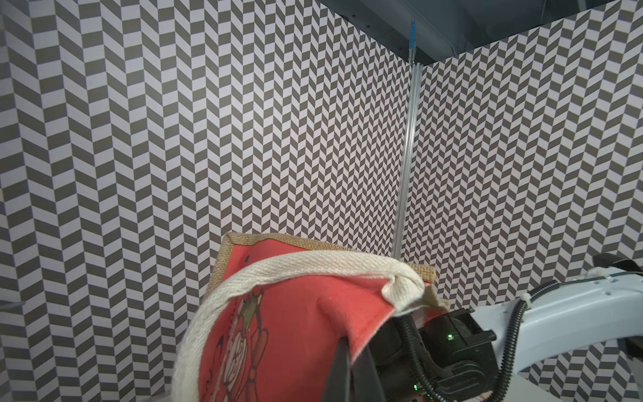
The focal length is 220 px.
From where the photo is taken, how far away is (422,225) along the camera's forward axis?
36.10 inches

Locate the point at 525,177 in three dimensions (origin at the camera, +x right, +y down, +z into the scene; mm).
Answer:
(542, -105, 655)

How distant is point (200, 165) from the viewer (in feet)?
1.645

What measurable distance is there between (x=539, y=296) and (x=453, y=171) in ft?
2.035

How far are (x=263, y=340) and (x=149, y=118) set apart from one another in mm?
519

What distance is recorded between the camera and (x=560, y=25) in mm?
584

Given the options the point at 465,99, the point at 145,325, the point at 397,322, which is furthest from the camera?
the point at 465,99

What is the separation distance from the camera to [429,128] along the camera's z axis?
0.864 metres

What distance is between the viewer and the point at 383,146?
0.871m

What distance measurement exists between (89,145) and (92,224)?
0.427 ft

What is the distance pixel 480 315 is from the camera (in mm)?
271

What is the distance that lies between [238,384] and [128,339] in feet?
1.936

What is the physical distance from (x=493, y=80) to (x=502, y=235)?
455 mm

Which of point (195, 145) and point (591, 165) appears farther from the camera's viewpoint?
point (591, 165)

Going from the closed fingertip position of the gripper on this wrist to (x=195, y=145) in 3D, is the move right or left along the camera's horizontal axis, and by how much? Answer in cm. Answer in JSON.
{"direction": "left", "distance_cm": 31.6}

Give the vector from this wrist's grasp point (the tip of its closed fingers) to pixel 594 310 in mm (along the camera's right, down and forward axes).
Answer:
(279, 46, 149)

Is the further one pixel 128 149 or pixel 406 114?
pixel 406 114

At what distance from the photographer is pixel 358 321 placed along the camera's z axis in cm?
8.4

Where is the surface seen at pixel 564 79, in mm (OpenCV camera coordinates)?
(583, -334, 584)

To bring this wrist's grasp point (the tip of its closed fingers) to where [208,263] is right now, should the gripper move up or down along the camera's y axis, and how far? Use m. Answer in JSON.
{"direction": "down", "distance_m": 0.061}

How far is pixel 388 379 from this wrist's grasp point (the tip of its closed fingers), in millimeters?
151

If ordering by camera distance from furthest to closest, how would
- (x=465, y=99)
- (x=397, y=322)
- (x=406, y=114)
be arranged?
1. (x=406, y=114)
2. (x=465, y=99)
3. (x=397, y=322)

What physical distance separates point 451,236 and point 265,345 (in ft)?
2.809

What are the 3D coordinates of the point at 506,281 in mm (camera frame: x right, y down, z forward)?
(524, 193, 707)

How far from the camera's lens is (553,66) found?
597 mm

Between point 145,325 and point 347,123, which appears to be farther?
point 347,123

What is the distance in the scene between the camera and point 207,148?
503 millimetres
